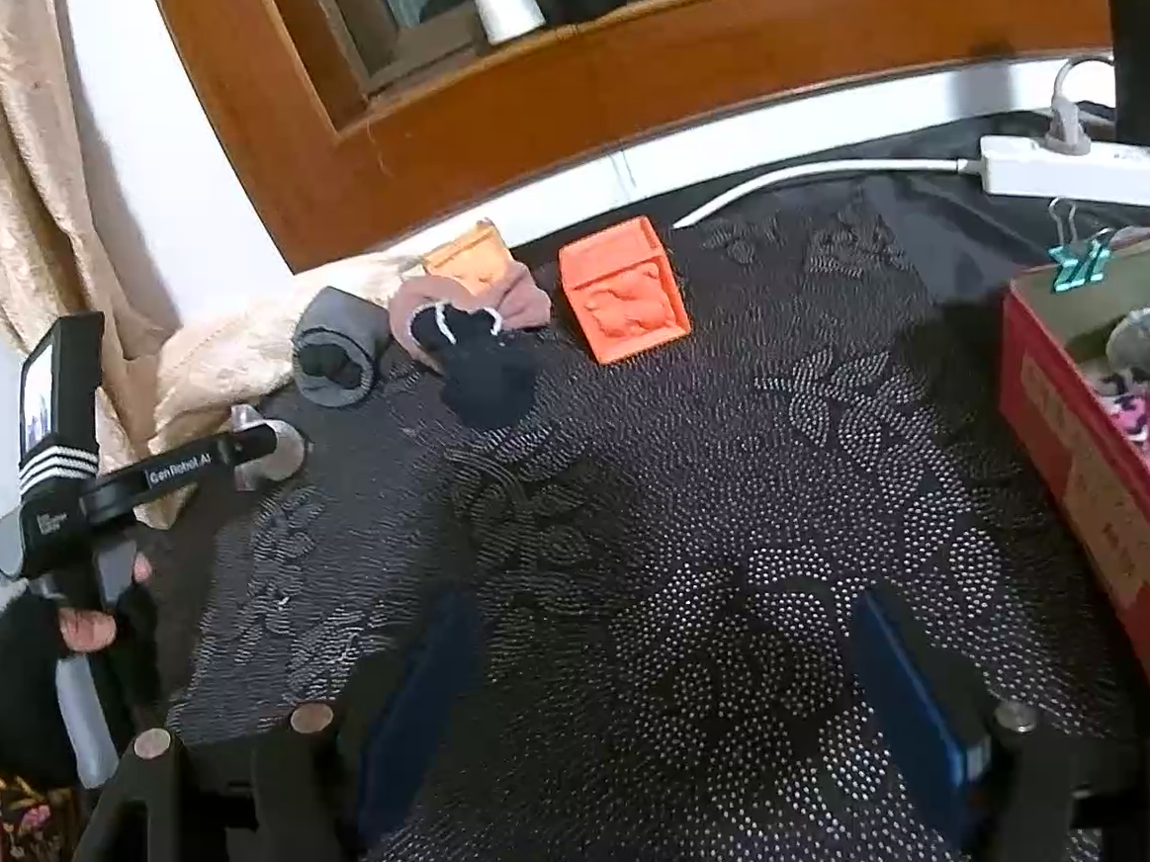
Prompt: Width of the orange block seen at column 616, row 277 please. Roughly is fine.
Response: Roughly 2 inches.

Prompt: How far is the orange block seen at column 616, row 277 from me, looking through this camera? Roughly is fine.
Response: Roughly 11 inches.

